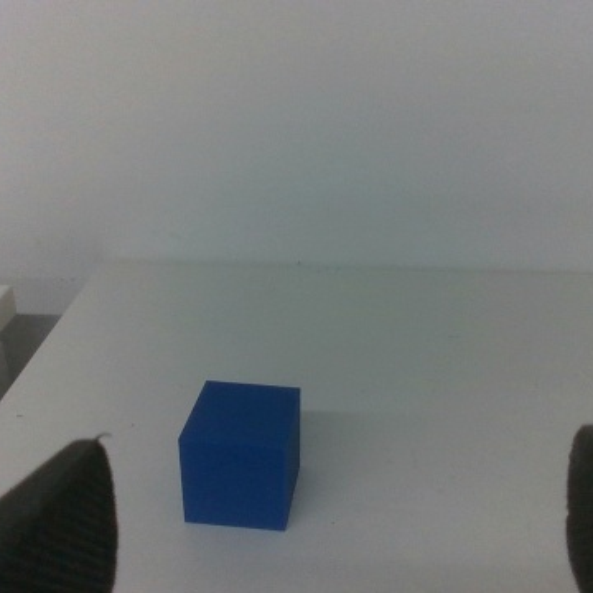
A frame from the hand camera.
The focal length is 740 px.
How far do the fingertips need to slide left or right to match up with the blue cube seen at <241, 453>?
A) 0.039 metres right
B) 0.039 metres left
B) 0.039 metres left
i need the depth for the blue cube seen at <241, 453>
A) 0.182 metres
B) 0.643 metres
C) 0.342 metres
C) 0.342 metres
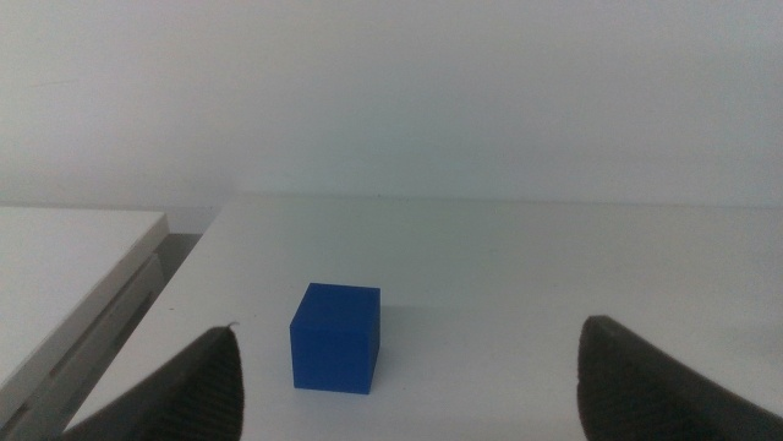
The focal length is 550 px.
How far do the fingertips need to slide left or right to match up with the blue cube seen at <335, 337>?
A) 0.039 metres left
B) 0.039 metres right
A) 0.039 metres left
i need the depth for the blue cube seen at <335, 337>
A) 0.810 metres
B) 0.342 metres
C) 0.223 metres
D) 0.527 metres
B) 0.342 metres
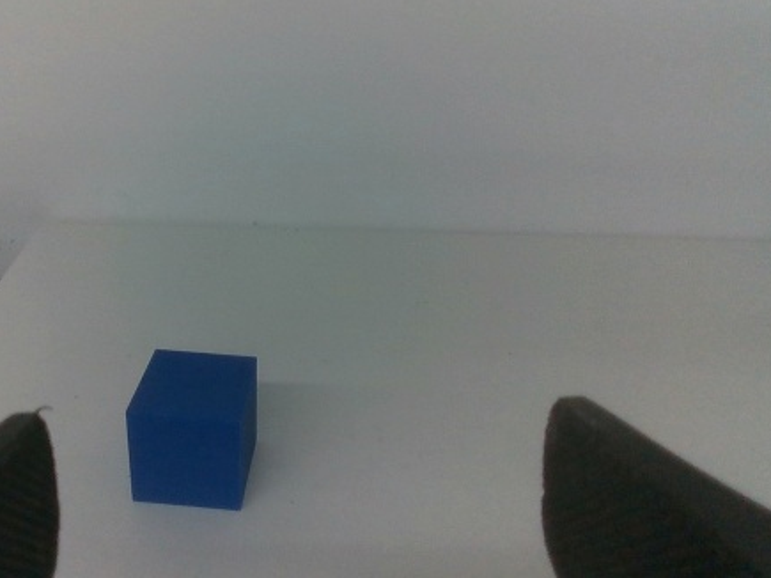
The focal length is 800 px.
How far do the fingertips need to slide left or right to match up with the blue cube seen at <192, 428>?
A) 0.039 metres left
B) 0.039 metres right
A) 0.039 metres left
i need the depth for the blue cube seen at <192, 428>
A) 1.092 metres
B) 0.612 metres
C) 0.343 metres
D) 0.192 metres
C) 0.343 metres
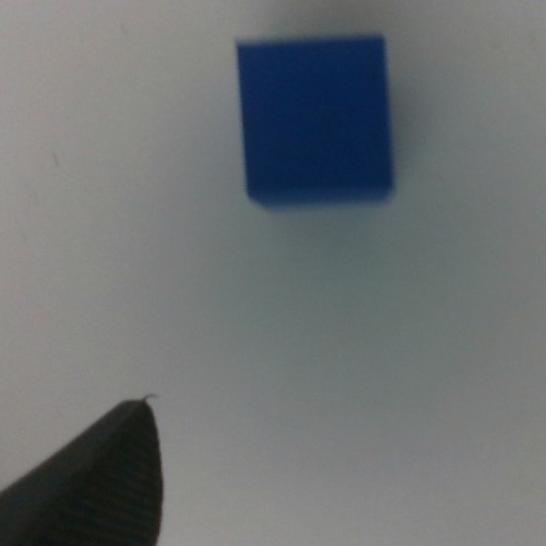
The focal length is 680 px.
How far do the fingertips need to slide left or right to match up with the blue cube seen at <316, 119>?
0.013 metres left.
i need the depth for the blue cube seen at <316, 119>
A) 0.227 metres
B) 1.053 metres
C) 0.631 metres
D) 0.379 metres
A) 0.227 metres
